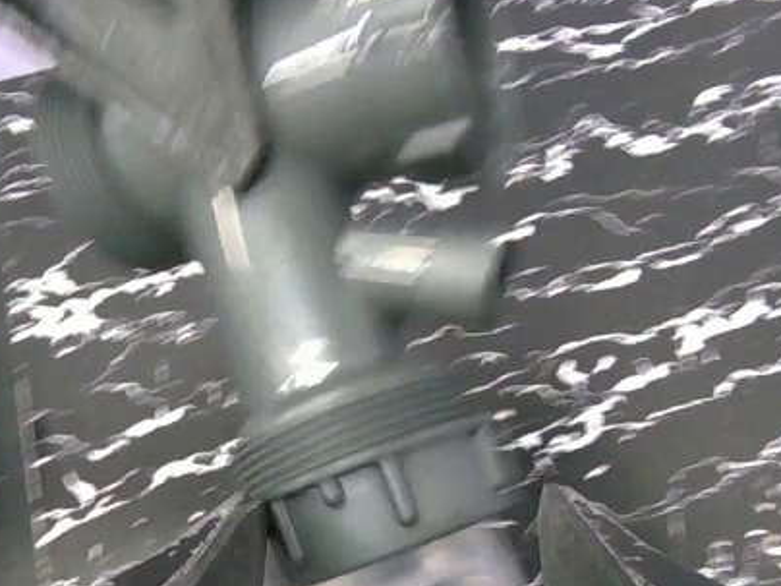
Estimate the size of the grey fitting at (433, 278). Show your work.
True size ≈ 3.5 cm
Opposite edges: (340, 276), (504, 281)
Apparent size = √((504 − 340)² + (281 − 276)²) = 164 px
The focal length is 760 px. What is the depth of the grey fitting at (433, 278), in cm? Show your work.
Distance from the camera = focal length × true size ÷ apparent size = 760 × 3.5 ÷ 164 = 16.2 cm
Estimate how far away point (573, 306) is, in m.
0.462
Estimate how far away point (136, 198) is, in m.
0.177
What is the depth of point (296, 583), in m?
0.147
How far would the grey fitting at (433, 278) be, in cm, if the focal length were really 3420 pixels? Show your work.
Distance from the camera = focal length × true size ÷ apparent size = 3420 × 3.5 ÷ 164 = 73.0 cm
